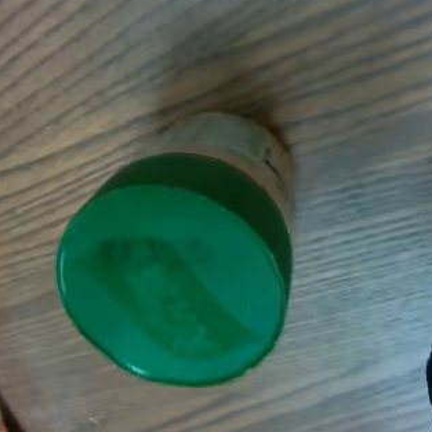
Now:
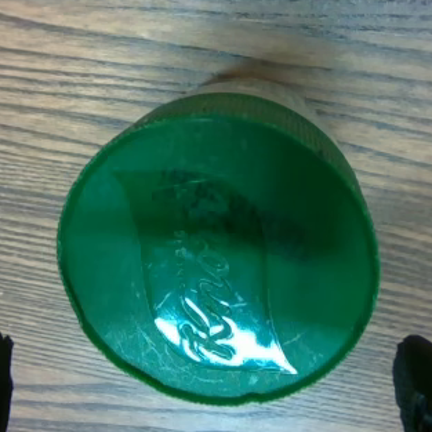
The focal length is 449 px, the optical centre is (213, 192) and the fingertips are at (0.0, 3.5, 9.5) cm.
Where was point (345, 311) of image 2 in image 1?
[264, 279]
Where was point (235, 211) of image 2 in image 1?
[153, 249]
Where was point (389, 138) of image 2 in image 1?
[317, 101]
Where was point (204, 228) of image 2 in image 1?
[143, 268]
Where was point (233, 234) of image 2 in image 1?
[161, 264]
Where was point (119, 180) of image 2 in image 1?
[78, 263]
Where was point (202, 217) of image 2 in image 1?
[138, 262]
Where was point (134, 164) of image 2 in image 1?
[81, 249]
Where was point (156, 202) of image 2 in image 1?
[107, 266]
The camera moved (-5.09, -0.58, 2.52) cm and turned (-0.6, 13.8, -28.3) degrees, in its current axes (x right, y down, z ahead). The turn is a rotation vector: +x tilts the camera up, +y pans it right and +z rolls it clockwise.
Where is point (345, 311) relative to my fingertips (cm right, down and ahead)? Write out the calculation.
In image 1: (264, 279)
Lens distortion: small
Without the rotation = (264, 279) rotated by (0.6, -13.8, 28.3) degrees = (113, 263)
Disparity in x = 113 - 345 = -232 px
Pixels from centre = 113 - 213 = -100 px
Depth = (focal length * move right - pixels from centre * move ahead) / disparity = (449 * (-5.09) - (-100) * 2.52) / (-232) = (-2285.41 - (-252)) / (-232) = -2033.41 / (-232) = 8.8 cm
Right of the camera = (x - centre x) * depth / focal length = (345 - 213) * 8.8 / 449 = 2.6 cm
Down from the camera = (y - centre y) * depth / focal length = (311 - 192) * 8.8 / 449 = 2.3 cm
Offset = (right, down, depth) - fingertips = (2.6, 2.3, 8.8) - (0.0, 3.5, 9.5) = (2.6, -1.2, -0.7) cm
Is that point where the fingertips would close? maybe
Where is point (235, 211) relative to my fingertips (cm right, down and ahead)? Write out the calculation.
In image 1: (153, 249)
Lens distortion: small
Without the rotation = (153, 249) rotated by (0.6, -13.8, 28.3) degrees = (21, 183)
Disparity in x = 21 - 235 = -214 px
Pixels from centre = 21 - 213 = -192 px
Depth = (focal length * move right - pixels from centre * move ahead) / disparity = (449 * (-5.09) - (-192) * 2.52) / (-214) = (-2285.41 - (-483.84)) / (-214) = -1801.57 / (-214) = 8.4 cm
Right of the camera = (x - centre x) * depth / focal length = (235 - 213) * 8.4 / 449 = 0.4 cm
Down from the camera = (y - centre y) * depth / focal length = (211 - 192) * 8.4 / 449 = 0.4 cm
Offset = (right, down, depth) - fingertips = (0.4, 0.4, 8.4) - (0.0, 3.5, 9.5) = (0.4, -3.1, -1.1) cm
Is that point where the fingertips would close? no
